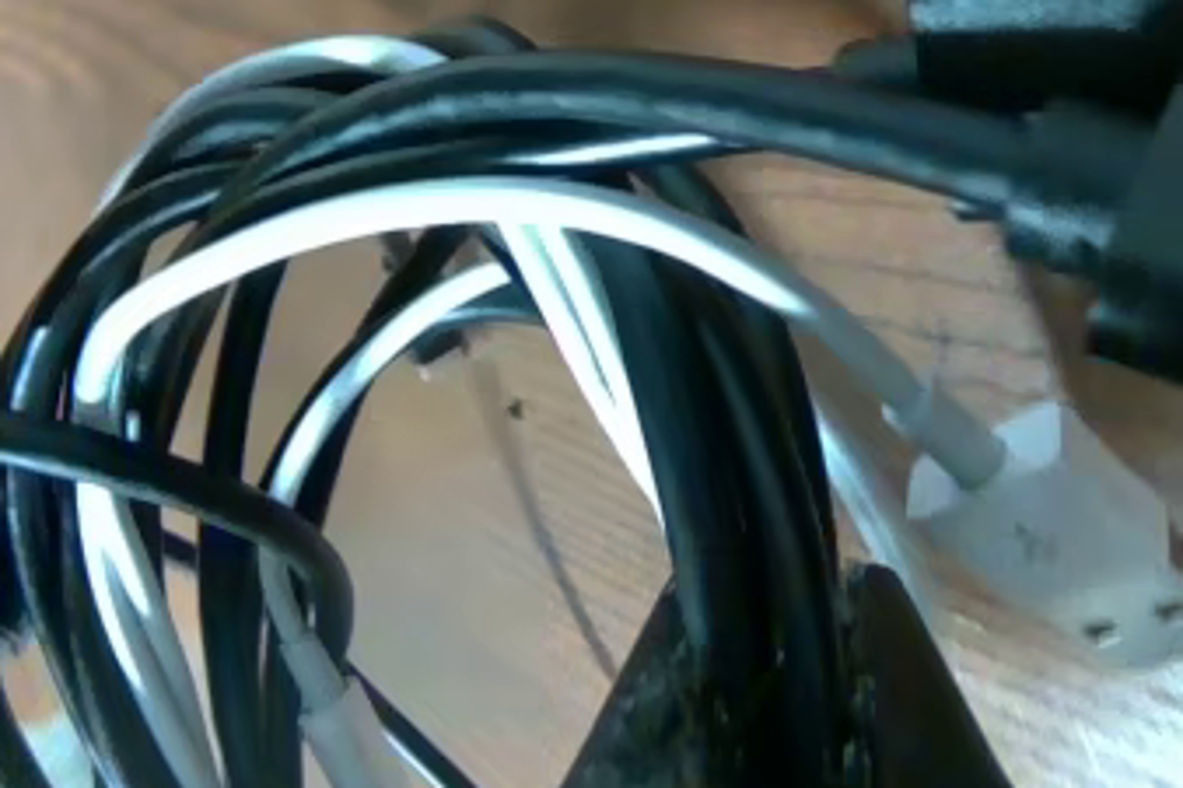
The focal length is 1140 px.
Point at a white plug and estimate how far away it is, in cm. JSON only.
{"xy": [1062, 541], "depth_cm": 10.2}
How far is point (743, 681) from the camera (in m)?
0.079
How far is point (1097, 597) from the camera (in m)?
0.104
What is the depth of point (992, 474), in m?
0.101
